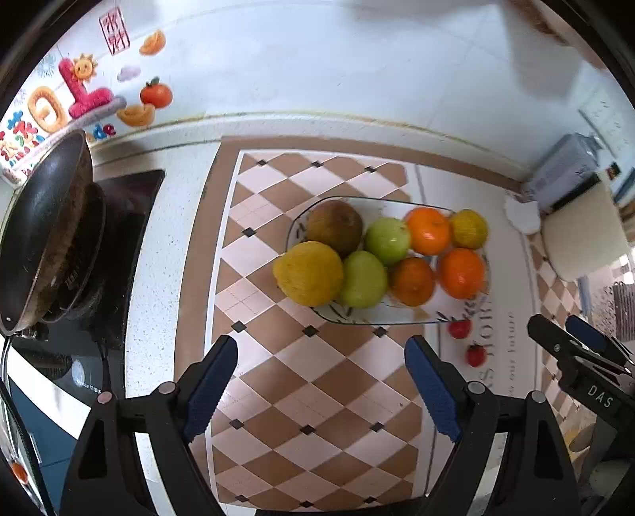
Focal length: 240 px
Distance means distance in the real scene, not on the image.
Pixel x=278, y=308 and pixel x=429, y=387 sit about 8.6 inches from each other.
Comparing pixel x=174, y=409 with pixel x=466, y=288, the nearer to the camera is pixel x=174, y=409.
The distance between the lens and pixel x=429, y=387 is 3.3 inches.
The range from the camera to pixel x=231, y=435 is 9.0 inches.
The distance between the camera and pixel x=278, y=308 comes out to 11.0 inches.
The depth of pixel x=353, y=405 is 9.9 inches.
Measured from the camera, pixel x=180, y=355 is 9.9 inches away.
